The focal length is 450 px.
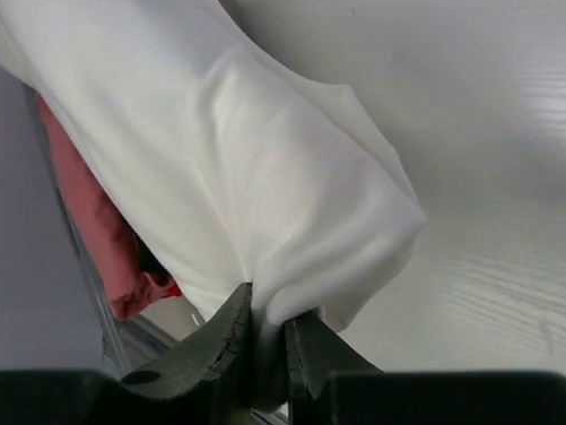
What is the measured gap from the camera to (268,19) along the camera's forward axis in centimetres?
37.1

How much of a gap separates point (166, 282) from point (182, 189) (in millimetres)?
282

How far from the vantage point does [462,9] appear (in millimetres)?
257

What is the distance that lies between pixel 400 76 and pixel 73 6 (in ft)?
0.630

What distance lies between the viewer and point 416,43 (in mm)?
279

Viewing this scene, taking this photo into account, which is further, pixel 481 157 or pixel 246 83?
pixel 481 157

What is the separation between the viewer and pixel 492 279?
257 mm

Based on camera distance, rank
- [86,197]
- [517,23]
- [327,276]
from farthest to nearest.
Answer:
[86,197], [517,23], [327,276]

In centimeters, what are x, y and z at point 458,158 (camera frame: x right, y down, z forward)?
(10.4, -3.2, 26.6)

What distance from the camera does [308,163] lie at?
0.129 meters

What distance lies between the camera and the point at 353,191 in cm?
12.7

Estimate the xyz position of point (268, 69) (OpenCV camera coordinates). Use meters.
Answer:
(-0.005, -0.046, 0.147)

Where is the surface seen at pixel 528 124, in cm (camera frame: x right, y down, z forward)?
(13.0, -4.6, 23.6)

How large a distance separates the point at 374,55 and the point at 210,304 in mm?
218

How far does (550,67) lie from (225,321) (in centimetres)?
21.6

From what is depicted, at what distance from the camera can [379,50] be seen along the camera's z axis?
0.980 ft

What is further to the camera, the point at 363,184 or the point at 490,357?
the point at 490,357

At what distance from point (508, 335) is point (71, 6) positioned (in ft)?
0.894

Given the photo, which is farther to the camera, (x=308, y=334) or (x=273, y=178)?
(x=273, y=178)

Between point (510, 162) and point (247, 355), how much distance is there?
20.0 centimetres

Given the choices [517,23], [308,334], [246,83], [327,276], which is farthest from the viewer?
[517,23]

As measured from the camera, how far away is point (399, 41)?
0.287m

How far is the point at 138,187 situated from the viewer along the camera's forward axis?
167 millimetres
